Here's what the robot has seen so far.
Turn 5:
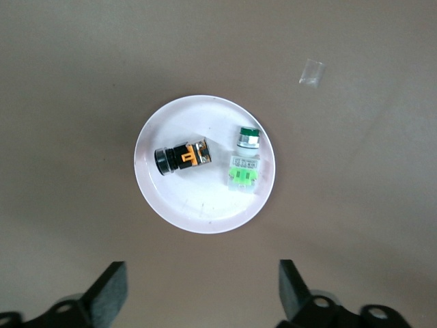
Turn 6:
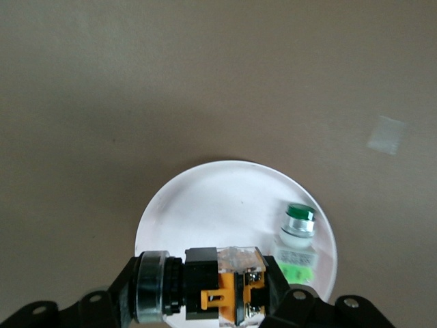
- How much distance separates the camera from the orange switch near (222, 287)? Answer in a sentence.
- From the viewpoint of this photo, the orange switch near (222, 287) is 12.4 cm away.
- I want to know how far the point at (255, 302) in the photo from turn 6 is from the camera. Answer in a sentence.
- The distance between the lens and the point at (255, 302) in the photo from turn 6 is 12.5 cm.
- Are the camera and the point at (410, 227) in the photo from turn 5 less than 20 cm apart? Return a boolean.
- false
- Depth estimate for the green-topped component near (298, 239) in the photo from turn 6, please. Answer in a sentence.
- The distance between the lens and the green-topped component near (298, 239) in the photo from turn 6 is 22.4 cm.
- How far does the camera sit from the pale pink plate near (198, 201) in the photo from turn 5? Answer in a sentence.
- In camera coordinates, the pale pink plate near (198, 201) in the photo from turn 5 has a depth of 37.5 cm.
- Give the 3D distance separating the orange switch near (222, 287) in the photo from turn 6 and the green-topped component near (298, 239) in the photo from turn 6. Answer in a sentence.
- The Euclidean distance from the orange switch near (222, 287) in the photo from turn 6 to the green-topped component near (298, 239) in the photo from turn 6 measures 12.0 cm.
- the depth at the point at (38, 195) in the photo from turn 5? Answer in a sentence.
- The range from the camera to the point at (38, 195) in the photo from turn 5 is 40.6 cm.
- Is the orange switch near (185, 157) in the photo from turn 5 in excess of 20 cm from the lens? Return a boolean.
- true
